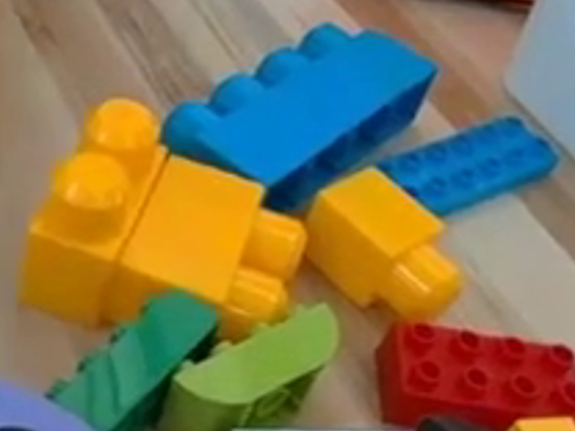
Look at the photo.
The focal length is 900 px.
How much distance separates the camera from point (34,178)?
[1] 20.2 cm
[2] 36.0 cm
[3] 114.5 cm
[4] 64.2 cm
2

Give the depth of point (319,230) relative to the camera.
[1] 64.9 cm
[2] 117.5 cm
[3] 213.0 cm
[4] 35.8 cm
4

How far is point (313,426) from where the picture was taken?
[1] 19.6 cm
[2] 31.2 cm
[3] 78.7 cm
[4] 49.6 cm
2

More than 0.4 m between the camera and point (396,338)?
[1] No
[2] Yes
1

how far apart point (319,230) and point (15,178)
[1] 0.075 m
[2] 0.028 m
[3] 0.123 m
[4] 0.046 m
3

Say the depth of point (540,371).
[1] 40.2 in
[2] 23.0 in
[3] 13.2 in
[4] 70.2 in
3

